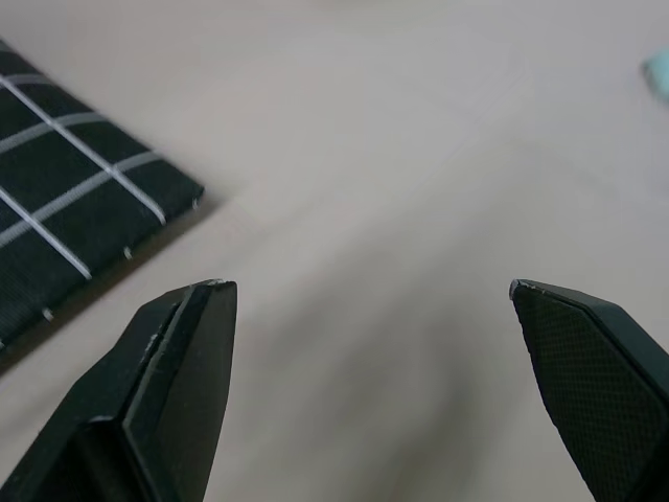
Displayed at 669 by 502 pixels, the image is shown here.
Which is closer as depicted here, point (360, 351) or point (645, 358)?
point (645, 358)

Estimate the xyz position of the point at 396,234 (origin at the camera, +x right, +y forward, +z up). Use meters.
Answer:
(0.031, 0.189, 0.007)

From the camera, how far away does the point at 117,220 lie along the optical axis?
161 millimetres

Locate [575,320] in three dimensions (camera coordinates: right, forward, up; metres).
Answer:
(0.045, 0.076, -0.013)

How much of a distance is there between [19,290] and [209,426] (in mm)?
110

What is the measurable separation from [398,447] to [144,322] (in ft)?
0.307

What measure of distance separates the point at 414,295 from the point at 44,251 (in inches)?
5.56

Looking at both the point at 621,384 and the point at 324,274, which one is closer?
the point at 621,384

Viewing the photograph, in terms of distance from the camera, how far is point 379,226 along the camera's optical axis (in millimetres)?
191

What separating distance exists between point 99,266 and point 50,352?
0.036 meters

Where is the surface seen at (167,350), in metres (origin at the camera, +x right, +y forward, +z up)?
(-0.025, 0.063, -0.015)

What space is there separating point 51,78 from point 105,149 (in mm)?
79

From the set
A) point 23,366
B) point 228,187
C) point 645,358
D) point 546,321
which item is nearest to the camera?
point 645,358

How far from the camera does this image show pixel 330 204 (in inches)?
7.67

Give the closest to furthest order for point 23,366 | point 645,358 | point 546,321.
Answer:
point 645,358 → point 546,321 → point 23,366

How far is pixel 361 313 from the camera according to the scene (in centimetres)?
16.3

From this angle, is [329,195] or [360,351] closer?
[360,351]

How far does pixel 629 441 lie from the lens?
0.062 meters

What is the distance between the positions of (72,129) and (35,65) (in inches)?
2.39

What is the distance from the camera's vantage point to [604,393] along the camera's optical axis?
0.067 metres

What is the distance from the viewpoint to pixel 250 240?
0.180m

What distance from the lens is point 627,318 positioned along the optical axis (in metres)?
0.072

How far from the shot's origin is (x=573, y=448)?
0.077 metres
